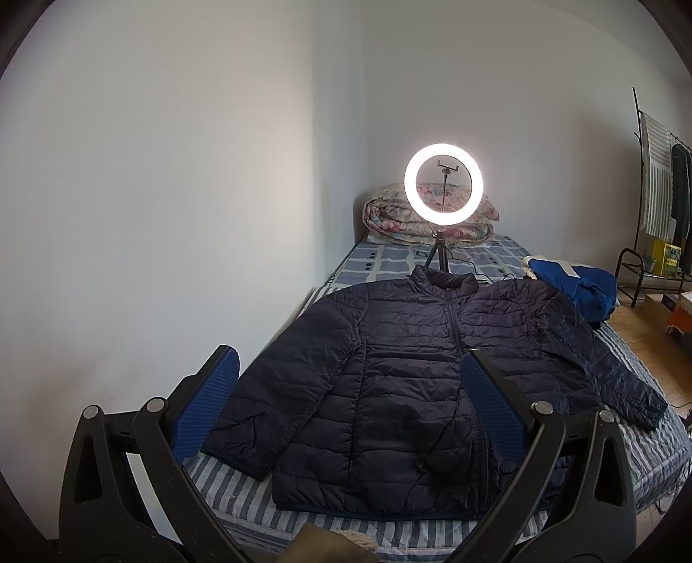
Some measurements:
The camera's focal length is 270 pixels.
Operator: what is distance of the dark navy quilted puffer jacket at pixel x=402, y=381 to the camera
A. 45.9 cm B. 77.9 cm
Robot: A. 45.9 cm
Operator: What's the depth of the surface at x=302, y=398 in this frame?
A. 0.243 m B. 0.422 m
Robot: B. 0.422 m
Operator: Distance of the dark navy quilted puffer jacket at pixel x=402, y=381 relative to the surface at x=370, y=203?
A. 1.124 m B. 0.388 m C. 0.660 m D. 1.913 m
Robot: A. 1.124 m
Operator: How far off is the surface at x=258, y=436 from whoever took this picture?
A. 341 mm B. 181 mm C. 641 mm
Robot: A. 341 mm
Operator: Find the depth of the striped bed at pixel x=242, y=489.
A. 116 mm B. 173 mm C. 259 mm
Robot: C. 259 mm
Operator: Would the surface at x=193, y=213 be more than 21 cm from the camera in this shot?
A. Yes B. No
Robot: A. Yes
